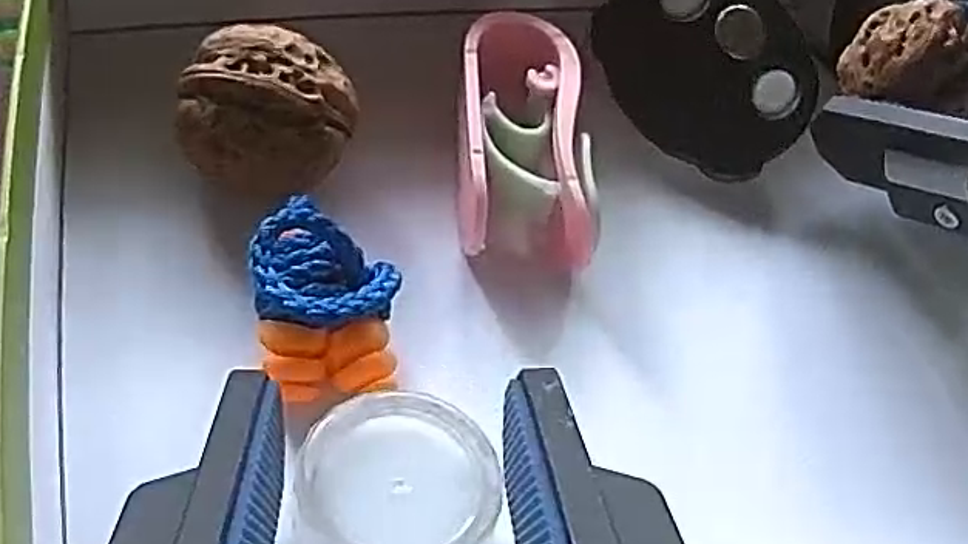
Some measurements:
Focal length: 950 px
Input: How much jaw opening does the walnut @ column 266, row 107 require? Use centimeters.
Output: Approx. 2.9 centimeters.
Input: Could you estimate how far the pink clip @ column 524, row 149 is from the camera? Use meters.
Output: Approx. 0.162 meters.
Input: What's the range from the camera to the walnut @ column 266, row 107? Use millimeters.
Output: Approx. 152 millimeters.
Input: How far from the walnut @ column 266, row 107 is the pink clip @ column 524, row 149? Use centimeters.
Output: Approx. 4.5 centimeters.
